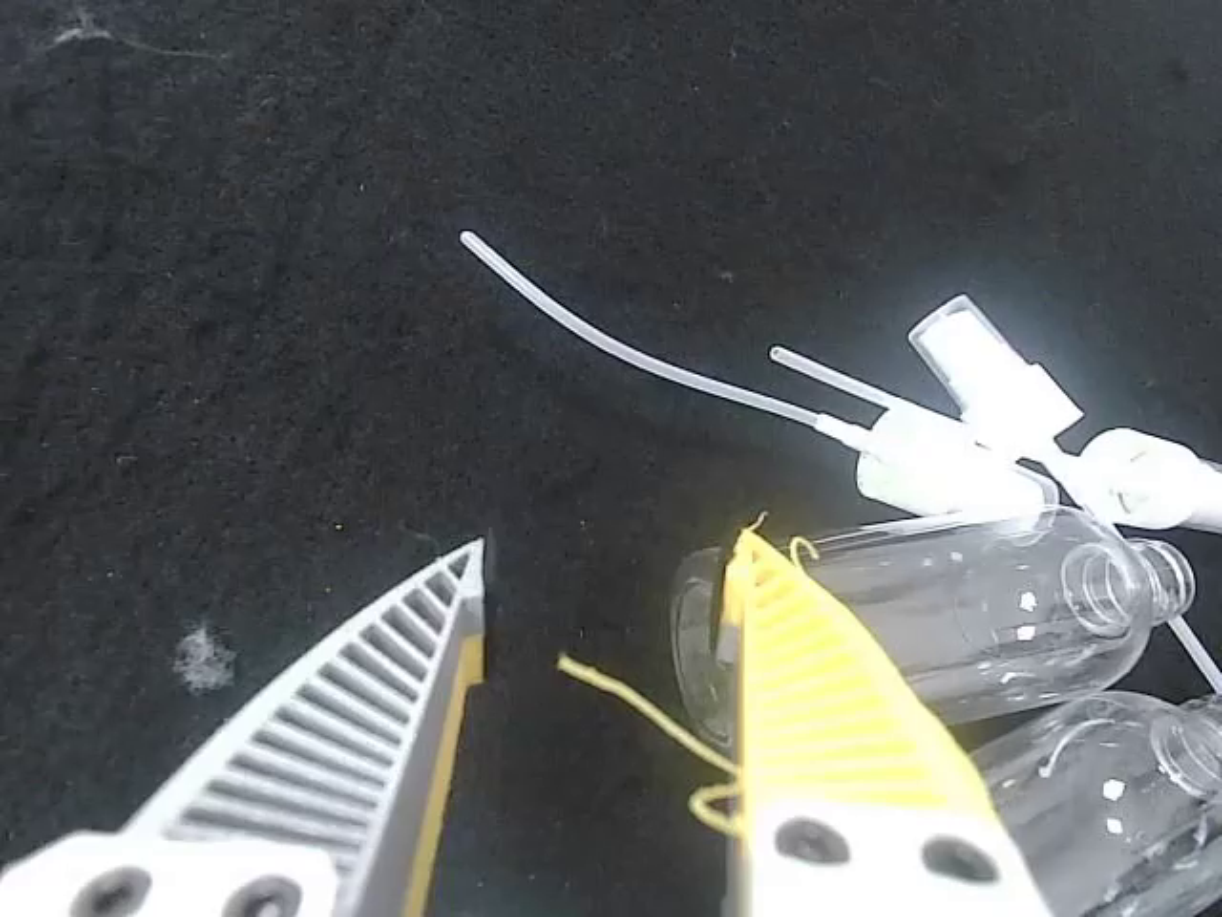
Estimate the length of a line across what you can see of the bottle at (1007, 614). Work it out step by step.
True size ≈ 3.9 cm
Opposite edges: (992, 522), (1023, 708)
Size in the image = √((1023 − 992)² + (708 − 522)²) = 189 px
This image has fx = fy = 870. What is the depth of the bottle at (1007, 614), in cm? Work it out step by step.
Distance = focal length × true size / size in the image = 870 × 3.9 / 189 = 18.0 cm
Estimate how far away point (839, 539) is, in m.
0.186
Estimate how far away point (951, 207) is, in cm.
25.4
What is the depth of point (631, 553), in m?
0.195
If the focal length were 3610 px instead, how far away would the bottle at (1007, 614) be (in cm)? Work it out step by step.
Distance = focal length × true size / size in the image = 3610 × 3.9 / 189 = 74.5 cm
